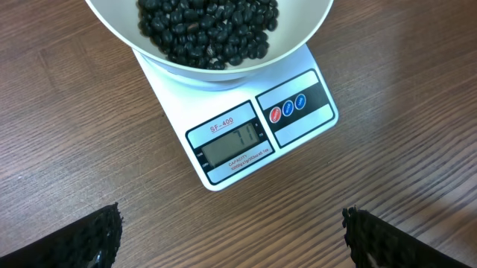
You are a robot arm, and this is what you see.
[request] How far forward along the approach axis does the scale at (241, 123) sit relative to the gripper's fingertips?
[reply] 0.135m
[request] which direction should the robot hand go, and how much, to face the bowl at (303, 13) straight on
[reply] 0.049m to the right, 0.074m up
[request] What's the approach-axis offset to the bowl from the fingertips?
[reply] 0.132m
[request] Left/right offset of the scale with respect to the end effector?
[reply] 0.002m to the right
